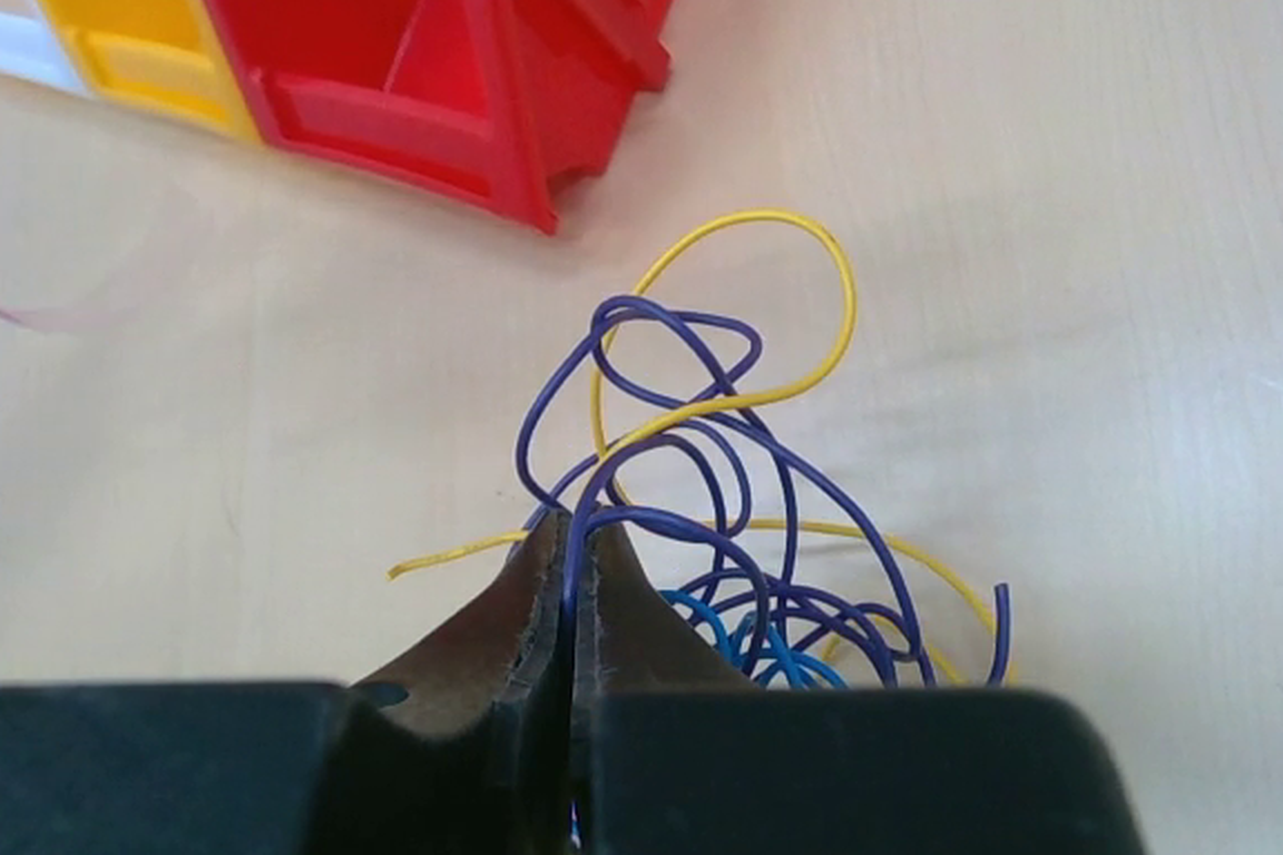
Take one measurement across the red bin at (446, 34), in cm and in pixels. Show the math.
Real size ≈ 13.4 cm
Edges: (228, 54), (667, 54)
Apparent size = 667 − 228 = 439 px
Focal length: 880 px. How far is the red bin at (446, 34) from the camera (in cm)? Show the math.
Depth = focal length × real size / apparent size = 880 × 13.4 / 439 = 26.9 cm
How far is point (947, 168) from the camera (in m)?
0.21
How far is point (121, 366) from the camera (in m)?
0.36
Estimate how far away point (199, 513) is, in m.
0.32
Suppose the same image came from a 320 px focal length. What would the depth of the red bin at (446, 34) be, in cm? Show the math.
Depth = focal length × real size / apparent size = 320 × 13.4 / 439 = 9.8 cm
